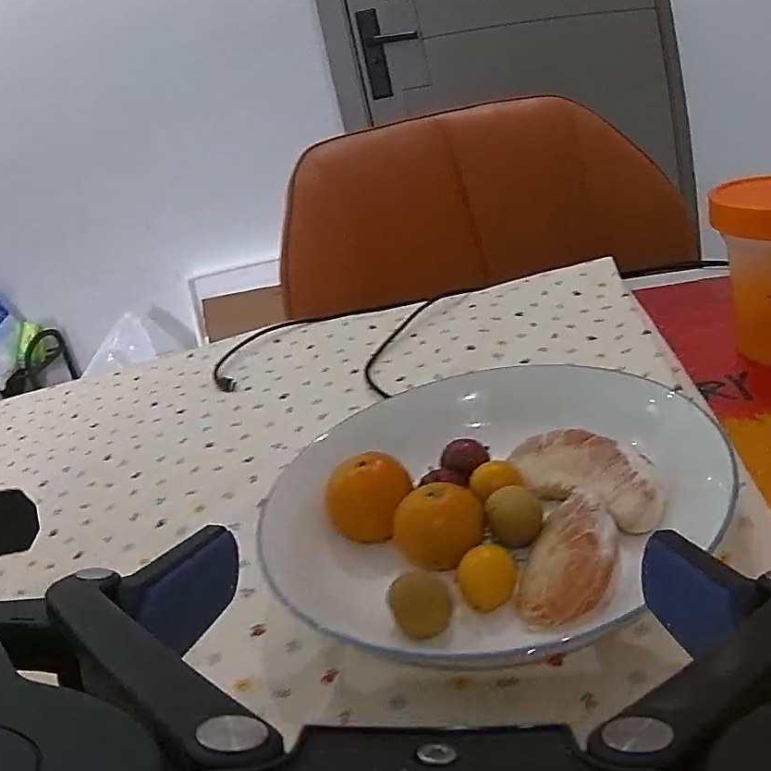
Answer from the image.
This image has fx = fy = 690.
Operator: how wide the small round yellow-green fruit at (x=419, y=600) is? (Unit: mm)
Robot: ~23 millimetres
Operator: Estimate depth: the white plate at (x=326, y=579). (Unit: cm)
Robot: ~28.1 centimetres
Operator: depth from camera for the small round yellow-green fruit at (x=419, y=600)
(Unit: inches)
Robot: ~9.8 inches
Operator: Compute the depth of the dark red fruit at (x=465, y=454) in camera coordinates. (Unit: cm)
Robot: ~32.8 centimetres
